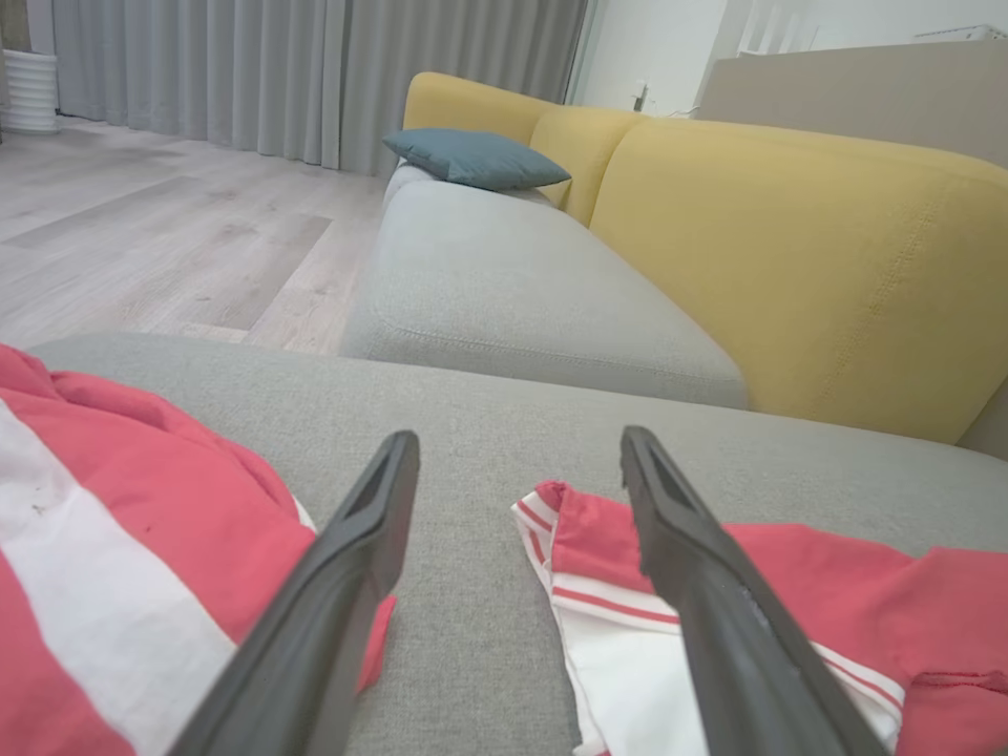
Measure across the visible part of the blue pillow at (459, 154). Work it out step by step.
Physical size ≈ 64.6 cm
Edges: (383, 139), (571, 177)
Size in the image = √((571 − 383)² + (177 − 139)²) = 192 px
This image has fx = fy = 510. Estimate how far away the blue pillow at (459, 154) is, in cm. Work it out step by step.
Depth = focal length × physical size / size in the image = 510 × 64.6 / 192 = 171.6 cm
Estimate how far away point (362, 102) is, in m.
3.207
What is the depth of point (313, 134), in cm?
321.5
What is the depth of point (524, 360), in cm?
62.4
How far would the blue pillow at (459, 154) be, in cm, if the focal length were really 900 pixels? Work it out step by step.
Depth = focal length × physical size / size in the image = 900 × 64.6 / 192 = 302.8 cm
